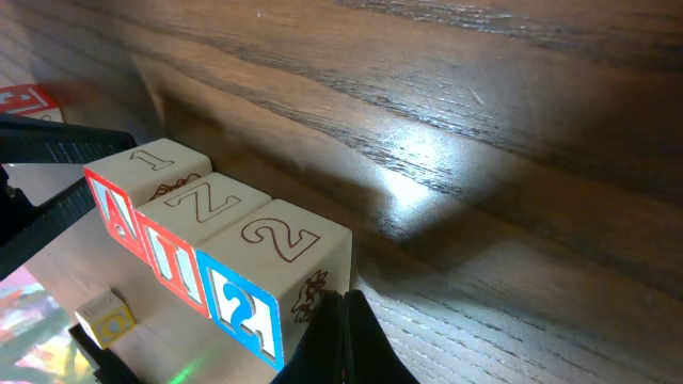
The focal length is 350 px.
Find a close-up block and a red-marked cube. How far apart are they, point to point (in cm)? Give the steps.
Close-up block: pixel (133, 176), depth ~ 10.7 cm
Red-marked cube: pixel (181, 219), depth ~ 9.6 cm
Offset across the image ~ 2.4 cm
Depth offset = 10.7 - 9.6 = 1.1 cm
Straight-line distance = sqrt(offset across the image**2 + depth offset**2) = sqrt(2.4**2 + 1.1**2) = 2.6 cm
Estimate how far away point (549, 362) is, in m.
0.075
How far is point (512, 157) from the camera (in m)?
0.062
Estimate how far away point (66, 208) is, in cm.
12.7
